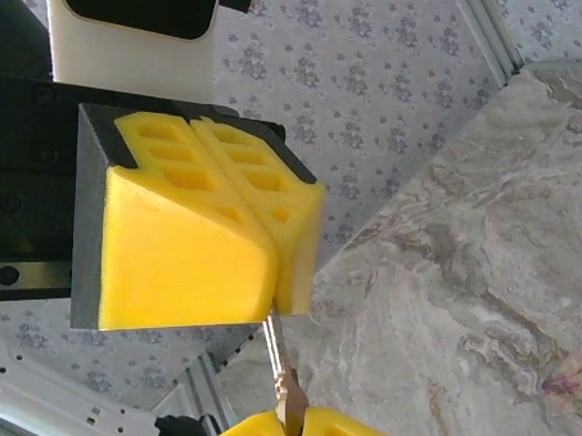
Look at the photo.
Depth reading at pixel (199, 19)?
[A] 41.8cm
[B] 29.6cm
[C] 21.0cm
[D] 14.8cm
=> D
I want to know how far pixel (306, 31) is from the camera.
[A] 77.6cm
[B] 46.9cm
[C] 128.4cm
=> A
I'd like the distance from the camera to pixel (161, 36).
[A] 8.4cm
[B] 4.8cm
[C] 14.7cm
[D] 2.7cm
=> C
